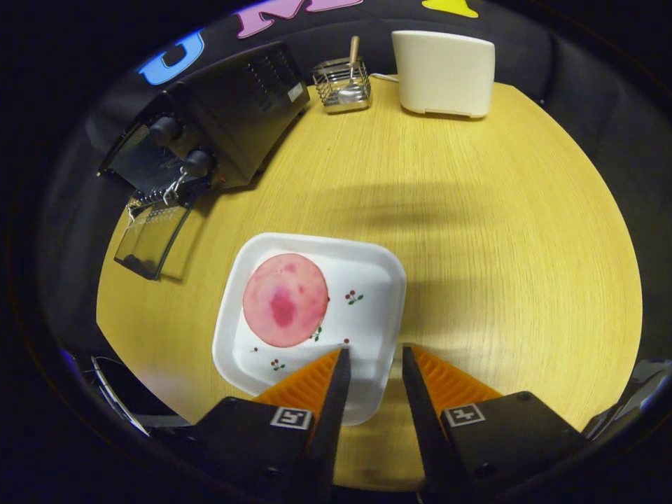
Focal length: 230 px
In the actual world, point 316,166 is how far from point 473,220 in meters? Reply in plain English.
=> Somewhere around 0.187 meters.
Can you estimate how far point 542,300 is from point 291,414 in meters? Reply in plain English.
=> Around 0.189 meters.
What's the range from the camera to point 473,220 in meters? Reply in plain English.
=> Estimated at 0.169 meters.
What distance separates point 316,166 from the camera in meters? Reply in plain English.
=> Its depth is about 0.257 meters.
